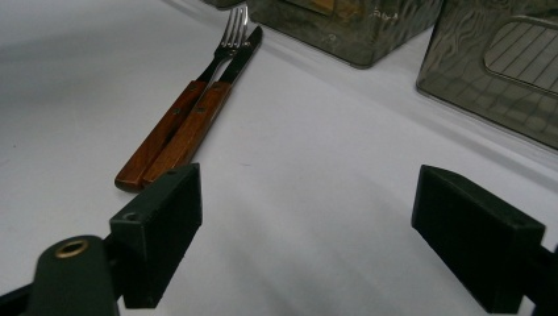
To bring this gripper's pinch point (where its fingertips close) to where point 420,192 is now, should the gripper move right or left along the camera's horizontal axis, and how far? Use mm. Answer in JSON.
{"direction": "right", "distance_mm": 37}

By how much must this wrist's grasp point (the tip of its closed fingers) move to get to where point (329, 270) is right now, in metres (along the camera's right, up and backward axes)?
(0.014, -0.041, -0.013)

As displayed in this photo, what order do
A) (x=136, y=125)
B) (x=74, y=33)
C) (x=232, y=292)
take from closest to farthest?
(x=232, y=292), (x=136, y=125), (x=74, y=33)

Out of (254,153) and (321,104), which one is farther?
(321,104)

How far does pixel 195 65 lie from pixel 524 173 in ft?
0.791

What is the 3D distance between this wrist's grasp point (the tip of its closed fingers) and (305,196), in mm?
41

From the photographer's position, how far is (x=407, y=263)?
4.96 inches

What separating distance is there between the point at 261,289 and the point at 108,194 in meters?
0.101

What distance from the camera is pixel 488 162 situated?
0.161 meters

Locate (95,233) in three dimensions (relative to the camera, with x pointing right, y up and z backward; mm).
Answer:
(-92, -37, -143)

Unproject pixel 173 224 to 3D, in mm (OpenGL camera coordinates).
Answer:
(-28, -17, -76)

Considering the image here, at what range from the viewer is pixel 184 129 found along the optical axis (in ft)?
0.573

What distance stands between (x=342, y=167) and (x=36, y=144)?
201 mm

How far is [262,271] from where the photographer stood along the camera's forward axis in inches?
4.97

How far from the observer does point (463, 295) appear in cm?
11.6

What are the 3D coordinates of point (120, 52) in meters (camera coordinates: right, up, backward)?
(-0.149, 0.101, -0.268)

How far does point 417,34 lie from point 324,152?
172 mm

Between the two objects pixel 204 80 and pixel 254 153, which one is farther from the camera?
pixel 204 80

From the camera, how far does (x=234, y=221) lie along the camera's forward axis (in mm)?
143

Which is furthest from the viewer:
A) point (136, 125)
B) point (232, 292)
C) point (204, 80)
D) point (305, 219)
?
point (204, 80)

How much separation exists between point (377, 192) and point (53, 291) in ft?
0.448

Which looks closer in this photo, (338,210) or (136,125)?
(338,210)

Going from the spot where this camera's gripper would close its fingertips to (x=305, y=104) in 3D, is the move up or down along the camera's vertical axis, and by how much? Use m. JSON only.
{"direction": "up", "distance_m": 0.047}

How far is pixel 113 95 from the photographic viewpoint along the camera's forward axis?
0.221 metres

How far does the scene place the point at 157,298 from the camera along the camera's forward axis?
0.068 meters

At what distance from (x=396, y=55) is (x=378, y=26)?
0.148ft

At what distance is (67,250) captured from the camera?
0.197ft
